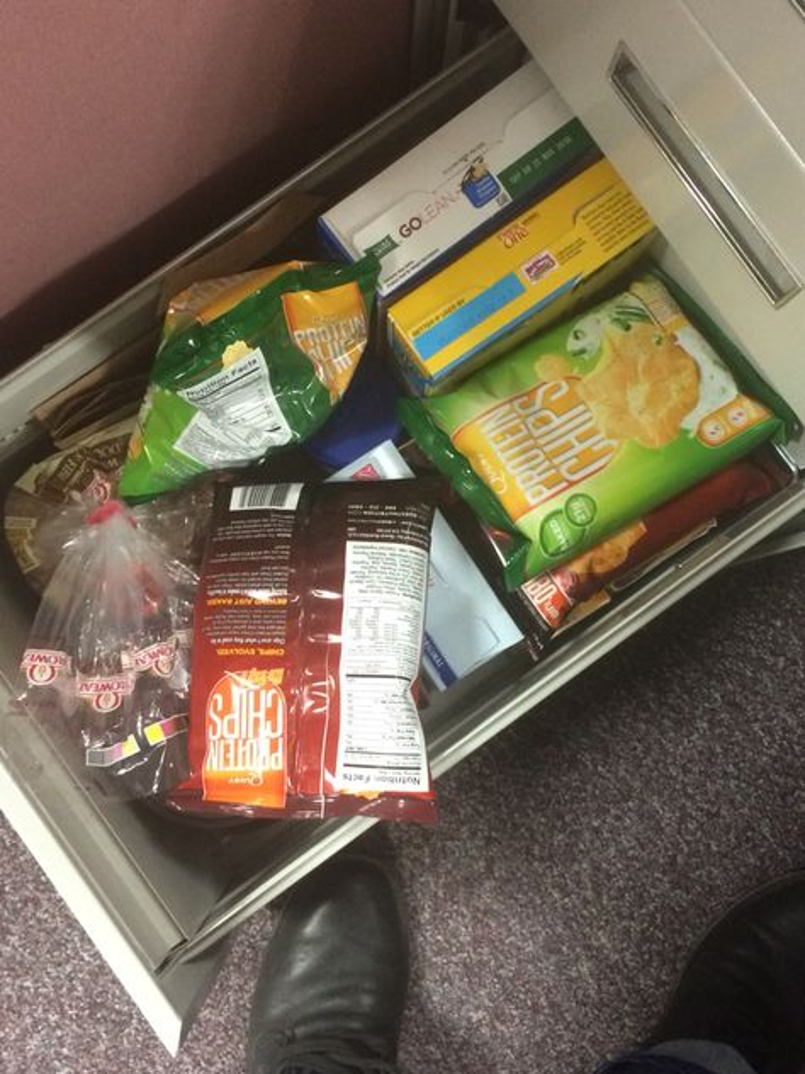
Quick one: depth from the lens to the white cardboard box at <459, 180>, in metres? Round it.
Roughly 0.85 m from the viewpoint.
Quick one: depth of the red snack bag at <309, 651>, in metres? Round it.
Roughly 0.82 m from the viewpoint.
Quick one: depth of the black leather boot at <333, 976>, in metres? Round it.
Roughly 1.09 m from the viewpoint.
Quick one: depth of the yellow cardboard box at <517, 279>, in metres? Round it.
Roughly 0.85 m from the viewpoint.
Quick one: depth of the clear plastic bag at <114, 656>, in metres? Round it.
Roughly 0.84 m from the viewpoint.
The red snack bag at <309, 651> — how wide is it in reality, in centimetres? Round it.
Maybe 12 cm.
